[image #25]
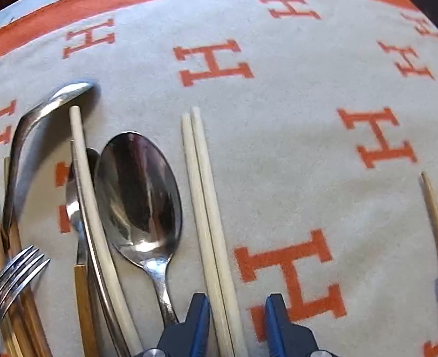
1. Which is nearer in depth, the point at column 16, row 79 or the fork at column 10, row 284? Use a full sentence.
In the depth comparison of the point at column 16, row 79 and the fork at column 10, row 284, the closer one is the fork at column 10, row 284.
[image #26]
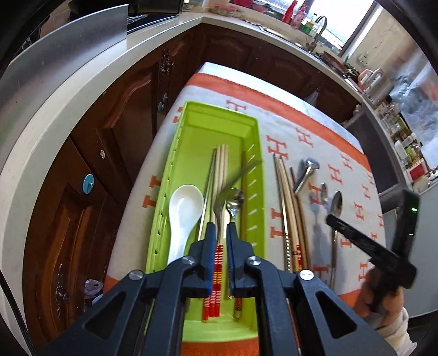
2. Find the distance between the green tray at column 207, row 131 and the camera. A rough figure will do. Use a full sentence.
The range from the camera to the green tray at column 207, row 131 is 0.27m.
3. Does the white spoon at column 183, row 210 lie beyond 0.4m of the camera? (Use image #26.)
No.
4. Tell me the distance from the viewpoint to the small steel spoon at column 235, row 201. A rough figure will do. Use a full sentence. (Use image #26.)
The image puts the small steel spoon at column 235, row 201 at a depth of 0.22m.
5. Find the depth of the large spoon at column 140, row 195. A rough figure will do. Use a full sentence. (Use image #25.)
The depth of the large spoon at column 140, row 195 is 0.13m.
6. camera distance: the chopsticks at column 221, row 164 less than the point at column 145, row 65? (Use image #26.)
Yes.
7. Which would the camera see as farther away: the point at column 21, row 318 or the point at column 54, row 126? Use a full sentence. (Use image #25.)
Out of the point at column 21, row 318 and the point at column 54, row 126, the one further from the camera is the point at column 54, row 126.
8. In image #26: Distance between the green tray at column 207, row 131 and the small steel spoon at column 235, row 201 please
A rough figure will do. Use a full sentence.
A straight line from the green tray at column 207, row 131 to the small steel spoon at column 235, row 201 would be 0.13m long.
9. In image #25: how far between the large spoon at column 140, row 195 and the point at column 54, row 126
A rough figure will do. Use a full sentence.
A string stretched from the large spoon at column 140, row 195 to the point at column 54, row 126 would measure 0.10m.
